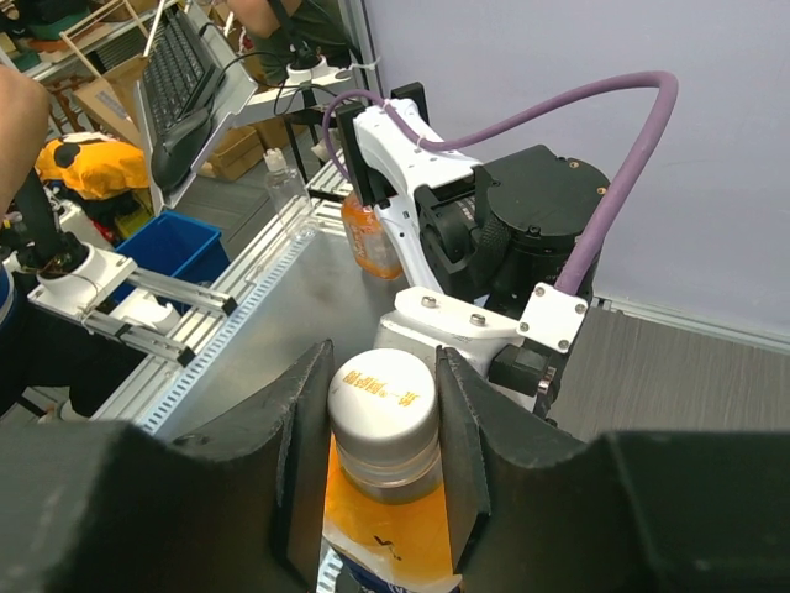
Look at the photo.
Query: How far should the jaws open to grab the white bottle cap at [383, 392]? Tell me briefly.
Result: About 2.7 cm across.
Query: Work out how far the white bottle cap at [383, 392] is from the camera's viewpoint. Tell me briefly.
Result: Estimated at 12.7 cm.
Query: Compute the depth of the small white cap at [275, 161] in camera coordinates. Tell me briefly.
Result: Estimated at 83.5 cm.
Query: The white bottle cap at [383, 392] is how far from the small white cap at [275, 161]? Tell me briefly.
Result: The distance is about 78.1 cm.
